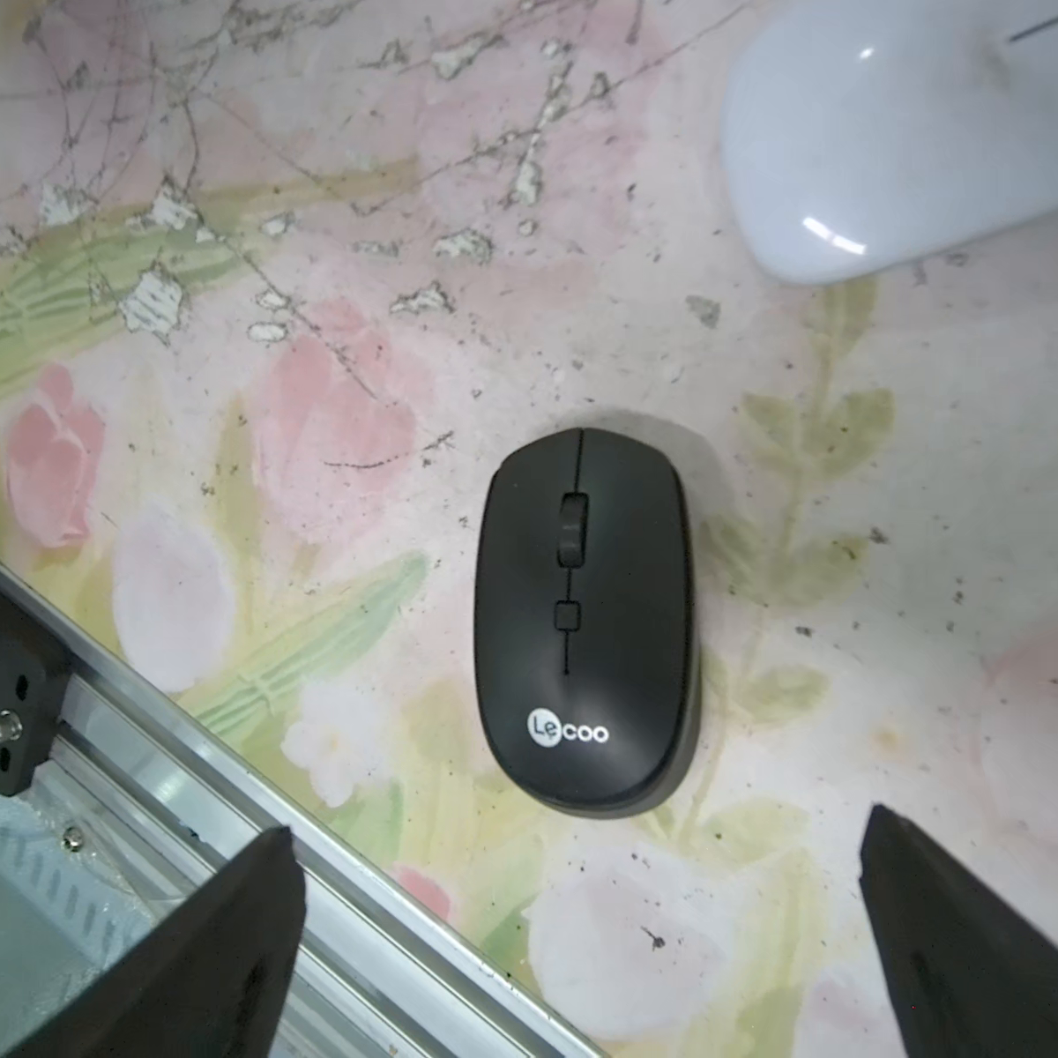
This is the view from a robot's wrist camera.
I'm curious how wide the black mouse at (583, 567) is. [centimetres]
About 5.6cm, judging by the image.
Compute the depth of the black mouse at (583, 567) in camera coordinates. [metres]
Maybe 0.147m.
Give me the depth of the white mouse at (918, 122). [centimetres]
Roughly 11.2cm.
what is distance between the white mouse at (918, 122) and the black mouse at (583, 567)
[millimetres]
Around 108mm.
